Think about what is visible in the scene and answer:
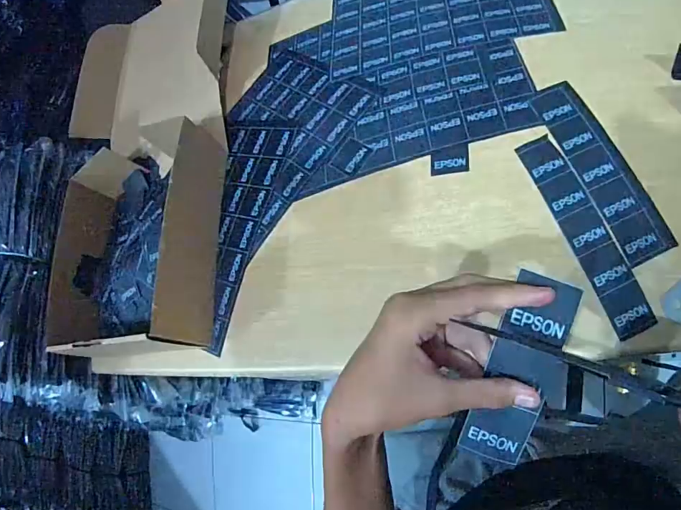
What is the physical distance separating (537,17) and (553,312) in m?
0.41

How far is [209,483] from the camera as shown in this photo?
129.1cm

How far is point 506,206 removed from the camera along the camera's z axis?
0.39 meters

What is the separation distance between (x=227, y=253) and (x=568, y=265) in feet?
1.23

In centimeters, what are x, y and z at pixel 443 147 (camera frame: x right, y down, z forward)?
(10.2, -11.2, 43.4)

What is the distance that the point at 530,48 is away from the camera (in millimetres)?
427

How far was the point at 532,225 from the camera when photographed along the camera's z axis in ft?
1.21

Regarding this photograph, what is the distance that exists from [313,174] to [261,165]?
8.3 centimetres

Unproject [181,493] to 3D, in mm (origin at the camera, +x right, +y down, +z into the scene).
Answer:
(-612, 816, 1339)

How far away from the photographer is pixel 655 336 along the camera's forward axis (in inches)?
11.38

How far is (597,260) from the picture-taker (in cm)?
33.4

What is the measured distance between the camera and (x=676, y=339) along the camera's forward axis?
0.911 ft

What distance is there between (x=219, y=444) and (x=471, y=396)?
128.8 centimetres

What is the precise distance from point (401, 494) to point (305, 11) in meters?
0.72

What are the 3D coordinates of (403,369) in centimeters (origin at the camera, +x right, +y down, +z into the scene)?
(3.4, 6.3, 23.5)

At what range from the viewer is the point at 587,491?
38.6 cm

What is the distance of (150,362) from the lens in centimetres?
53.7
